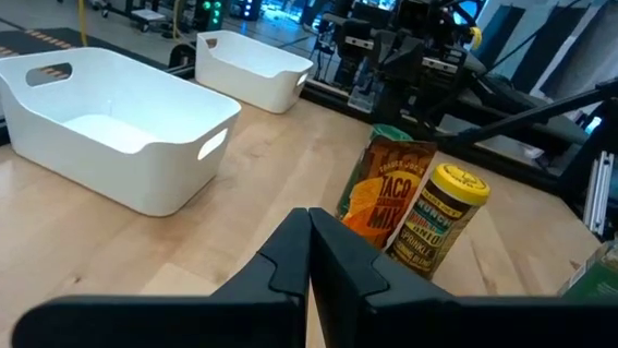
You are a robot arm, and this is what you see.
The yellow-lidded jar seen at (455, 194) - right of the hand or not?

Yes.

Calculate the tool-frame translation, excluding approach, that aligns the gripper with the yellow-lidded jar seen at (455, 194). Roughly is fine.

You'd move 14 cm to the right and 6 cm down.

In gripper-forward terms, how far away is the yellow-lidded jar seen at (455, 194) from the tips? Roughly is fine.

About 17 cm along the axis.

